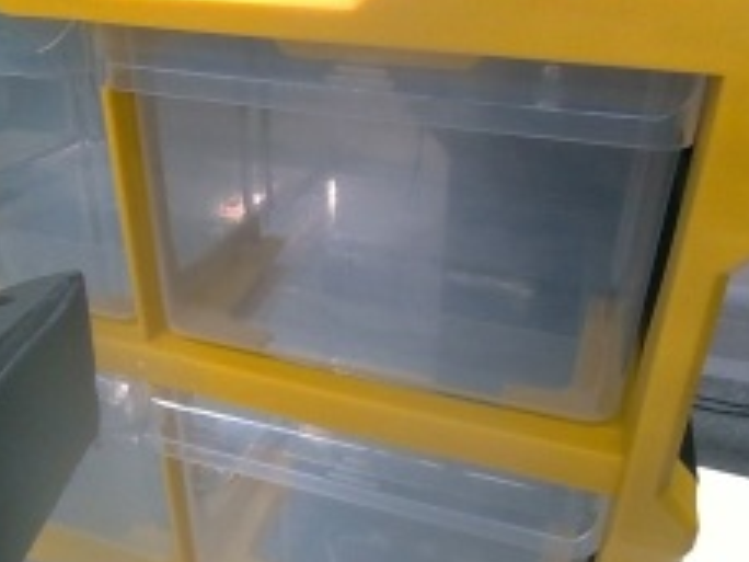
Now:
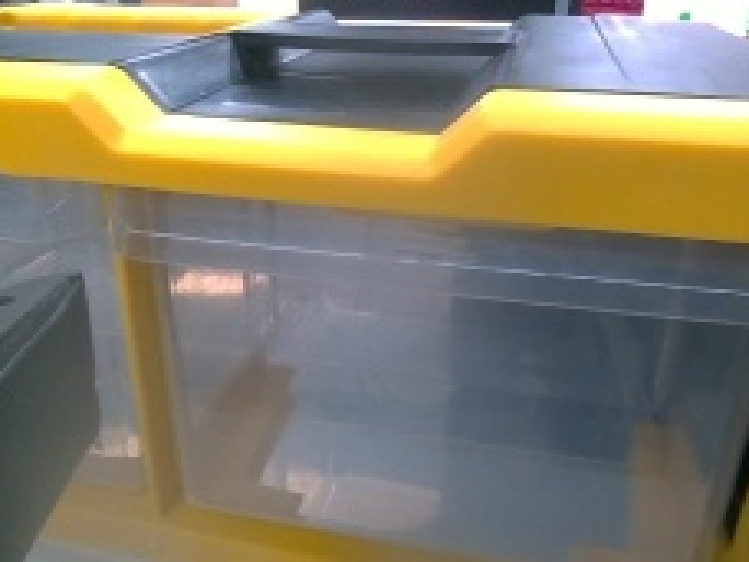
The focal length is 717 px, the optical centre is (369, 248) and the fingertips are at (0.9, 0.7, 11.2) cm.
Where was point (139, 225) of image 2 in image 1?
[121, 59]
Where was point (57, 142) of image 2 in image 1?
out of view
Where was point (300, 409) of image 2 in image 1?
[285, 275]
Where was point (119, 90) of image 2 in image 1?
out of view
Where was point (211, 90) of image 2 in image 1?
out of view
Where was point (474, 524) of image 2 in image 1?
[422, 359]
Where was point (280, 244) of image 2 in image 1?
[240, 75]
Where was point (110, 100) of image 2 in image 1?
out of view
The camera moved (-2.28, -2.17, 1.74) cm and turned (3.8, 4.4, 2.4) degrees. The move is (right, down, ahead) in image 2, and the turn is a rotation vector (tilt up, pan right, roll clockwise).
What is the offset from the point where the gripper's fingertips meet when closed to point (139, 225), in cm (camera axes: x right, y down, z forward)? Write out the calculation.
Same point in image 1: (121, 59)
Lens distortion: small
Corrected for the turn = (121, 59) rotated by (-3.8, -4.4, -2.4) degrees = (55, 116)
Parallax in y = 116 - 225 = -109 px
Pixels from centre = 116 - 248 = -132 px
Depth = (focal length * move down - pixels from centre * move ahead) / parallax = (717 * (-2.17) - (-132) * 1.74) / (-109) = (-1555.89 - (-229.68)) / (-109) = -1326.21 / (-109) = 12.2 cm
Right of the camera = (x - centre x) * depth / focal length = (139 - 369) * 12.2 / 717 = -3.9 cm
Down from the camera = (y - centre y) * depth / focal length = (225 - 248) * 12.2 / 717 = -0.4 cm
Offset = (right, down, depth) - fingertips = (-3.9, -0.4, 12.2) - (0.9, 0.7, 11.2) = (-4.8, -1.1, 1.0) cm
Would closing now pinch that exact spot? maybe
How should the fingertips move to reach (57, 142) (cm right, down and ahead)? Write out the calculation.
Same point in image 1: out of view, so can't triangulate
Depth by eye: about 11.7 cm
Right of the camera = (x - centre x) * depth / focal length = (57 - 369) * 11.7 / 717 = -5.1 cm
Down from the camera = (y - centre y) * depth / focal length = (142 - 248) * 11.7 / 717 = -1.7 cm
Offset = (right, down, depth) - fingertips = (-5.1, -1.7, 11.7) - (0.9, 0.7, 11.2) = (-6.0, -2.4, 0.5) cm
Would closing now pinch that exact spot? no
